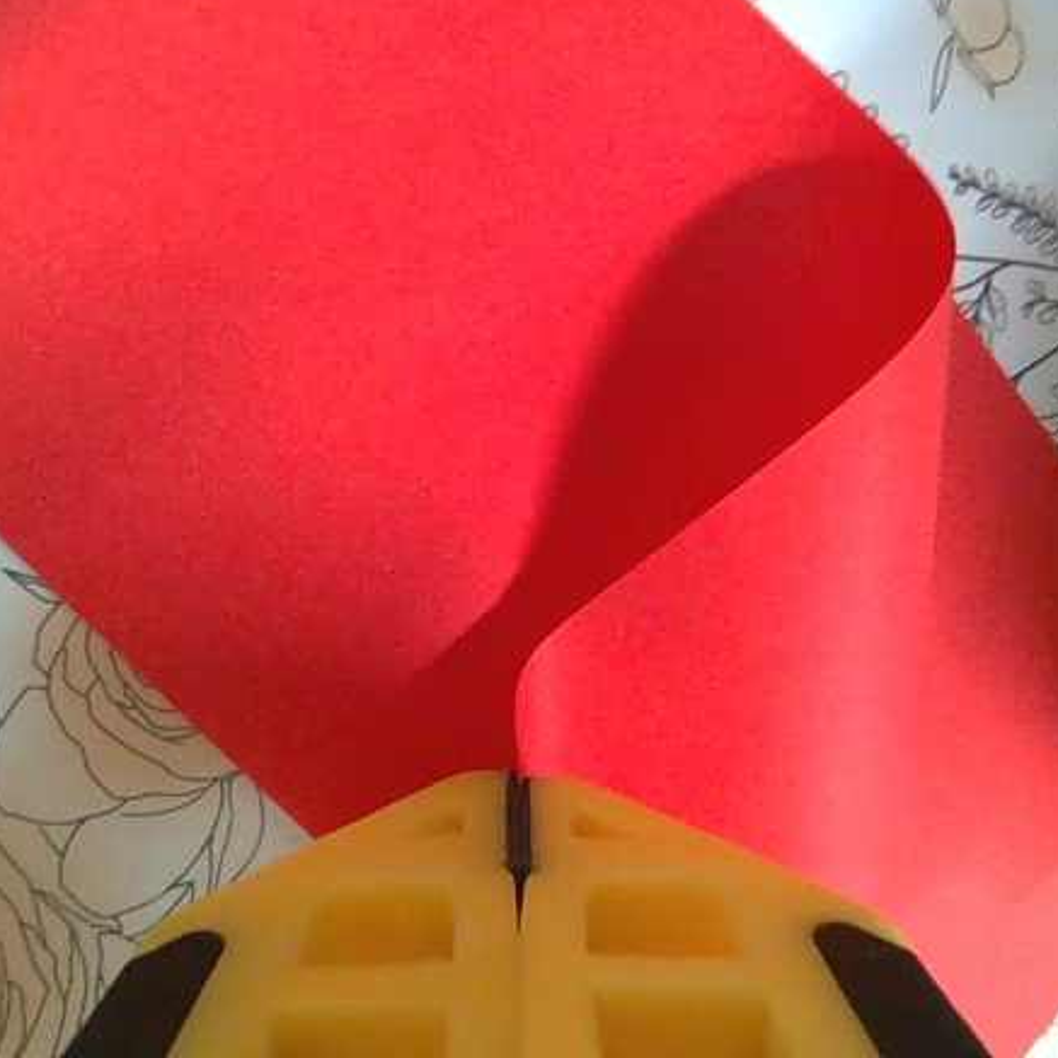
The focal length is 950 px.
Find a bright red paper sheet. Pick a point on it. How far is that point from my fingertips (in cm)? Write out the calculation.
Where the fingertips would meet: at (517, 823), depth ≈ 9.4 cm
Bright red paper sheet: at (403, 296), depth ≈ 9.7 cm
Forward = object depth − fingertip depth = 9.7 − 9.4 = 0.3 cm
Right of the fingertips ≈ -1.2 cm
Down from the fingertips ≈ -5.3 cm
Distance = √(forward² + right² + down²) = √(0.3² + (-1.2)² + (-5.3)²) = 5.4 cm
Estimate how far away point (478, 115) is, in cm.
9.9
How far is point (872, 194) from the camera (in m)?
0.110
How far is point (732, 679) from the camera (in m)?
0.107
